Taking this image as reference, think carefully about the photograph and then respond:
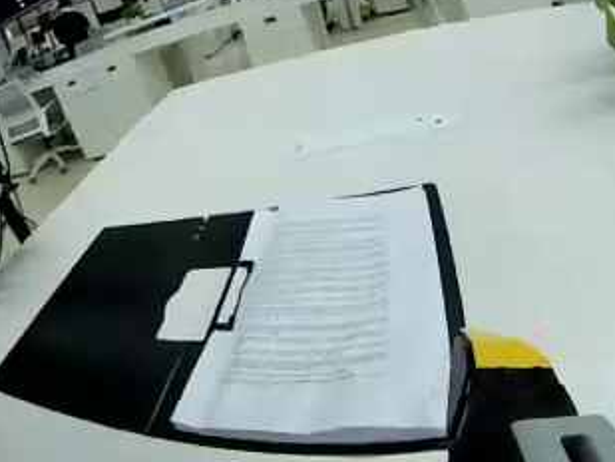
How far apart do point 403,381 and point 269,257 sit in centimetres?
21.1

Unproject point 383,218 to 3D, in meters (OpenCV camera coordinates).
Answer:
(0.084, -0.012, 0.460)

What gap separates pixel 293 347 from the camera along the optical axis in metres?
0.348

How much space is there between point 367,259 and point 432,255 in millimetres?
65

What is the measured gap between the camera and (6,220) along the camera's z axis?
672mm

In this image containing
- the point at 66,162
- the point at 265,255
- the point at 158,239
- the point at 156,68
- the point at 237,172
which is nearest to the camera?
the point at 265,255

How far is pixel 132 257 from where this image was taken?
1.716 ft

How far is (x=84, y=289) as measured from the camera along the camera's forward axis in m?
0.485

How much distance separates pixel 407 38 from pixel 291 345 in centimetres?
93.3

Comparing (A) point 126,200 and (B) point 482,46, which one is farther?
(B) point 482,46

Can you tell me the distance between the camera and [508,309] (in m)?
0.332

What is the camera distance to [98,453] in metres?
0.294

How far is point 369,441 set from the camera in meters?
0.273

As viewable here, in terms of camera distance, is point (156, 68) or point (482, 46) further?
point (156, 68)

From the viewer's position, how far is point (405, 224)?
0.444 m

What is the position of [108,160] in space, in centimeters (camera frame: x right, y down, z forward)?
(-44.7, -15.4, 86.2)

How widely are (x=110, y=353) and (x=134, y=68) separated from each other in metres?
2.472

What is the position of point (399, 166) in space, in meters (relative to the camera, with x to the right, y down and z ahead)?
(0.125, -0.082, 0.552)

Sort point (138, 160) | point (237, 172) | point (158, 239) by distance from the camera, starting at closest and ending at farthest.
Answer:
point (158, 239), point (237, 172), point (138, 160)

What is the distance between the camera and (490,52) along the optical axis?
0.790 m

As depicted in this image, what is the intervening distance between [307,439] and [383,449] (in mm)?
55

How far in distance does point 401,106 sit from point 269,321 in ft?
1.549

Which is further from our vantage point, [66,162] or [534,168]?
[66,162]
